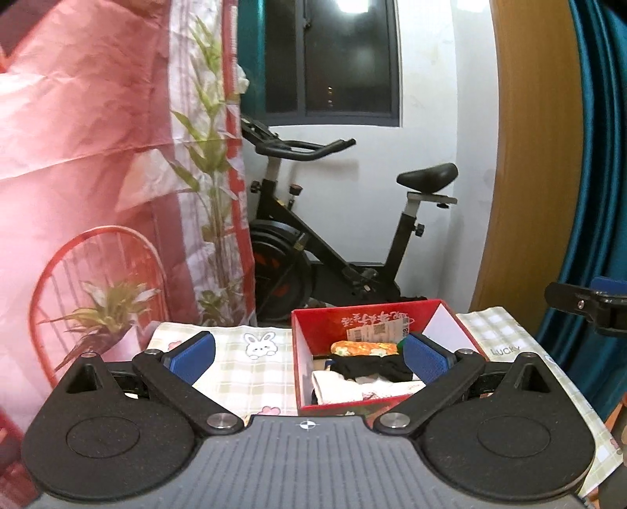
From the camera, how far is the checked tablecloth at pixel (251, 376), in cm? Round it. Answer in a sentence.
Measured from the camera, the checked tablecloth at pixel (251, 376) is 55 cm away.

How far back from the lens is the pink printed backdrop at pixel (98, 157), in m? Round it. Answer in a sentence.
The distance from the camera to the pink printed backdrop at pixel (98, 157) is 0.44 m.

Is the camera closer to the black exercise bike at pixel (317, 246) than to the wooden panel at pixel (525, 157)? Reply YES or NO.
NO.

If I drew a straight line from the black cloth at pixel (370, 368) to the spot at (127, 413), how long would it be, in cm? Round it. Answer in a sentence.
The vector from the black cloth at pixel (370, 368) to the spot at (127, 413) has a length of 43 cm.

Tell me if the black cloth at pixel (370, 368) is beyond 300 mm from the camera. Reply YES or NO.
YES.

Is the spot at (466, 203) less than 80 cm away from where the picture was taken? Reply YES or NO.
NO.

